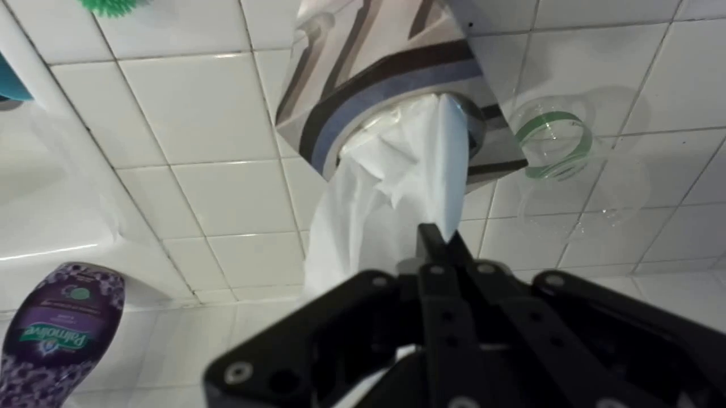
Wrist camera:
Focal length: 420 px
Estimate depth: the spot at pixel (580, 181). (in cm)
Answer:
It's roughly 44.0 centimeters from the lens.
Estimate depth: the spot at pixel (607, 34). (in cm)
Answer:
It's roughly 33.2 centimeters from the lens.
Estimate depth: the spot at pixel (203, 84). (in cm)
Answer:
It's roughly 35.2 centimeters from the lens.
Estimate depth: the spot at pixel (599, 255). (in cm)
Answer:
It's roughly 53.5 centimeters from the lens.
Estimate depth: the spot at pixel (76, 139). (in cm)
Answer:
It's roughly 38.2 centimeters from the lens.
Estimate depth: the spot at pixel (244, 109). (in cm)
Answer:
It's roughly 37.0 centimeters from the lens.
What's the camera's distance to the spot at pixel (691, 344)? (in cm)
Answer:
Estimated at 9.4 centimeters.
